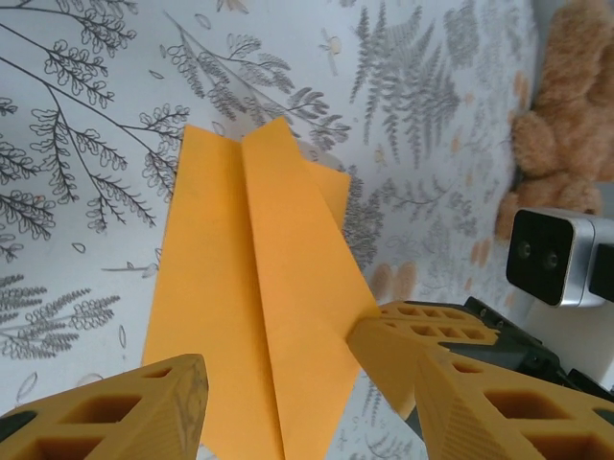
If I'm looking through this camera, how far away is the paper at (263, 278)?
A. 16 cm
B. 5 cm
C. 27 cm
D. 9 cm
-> A. 16 cm
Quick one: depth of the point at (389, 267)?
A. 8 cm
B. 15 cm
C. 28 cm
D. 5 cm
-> C. 28 cm
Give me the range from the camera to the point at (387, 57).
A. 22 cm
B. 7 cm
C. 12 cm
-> A. 22 cm
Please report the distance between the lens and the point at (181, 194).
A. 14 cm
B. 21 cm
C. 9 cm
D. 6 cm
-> A. 14 cm
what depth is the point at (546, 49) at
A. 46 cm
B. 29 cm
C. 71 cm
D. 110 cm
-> A. 46 cm
